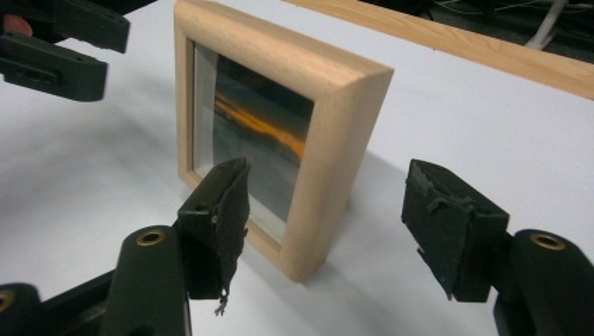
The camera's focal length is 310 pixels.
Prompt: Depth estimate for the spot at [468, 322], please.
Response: It's roughly 160 millimeters from the lens.

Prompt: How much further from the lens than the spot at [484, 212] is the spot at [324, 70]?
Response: Something like 45 millimeters.

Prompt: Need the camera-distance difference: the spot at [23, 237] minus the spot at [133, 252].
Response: Approximately 155 millimeters.

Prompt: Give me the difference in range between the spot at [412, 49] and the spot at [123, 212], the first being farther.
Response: 106 millimeters farther.

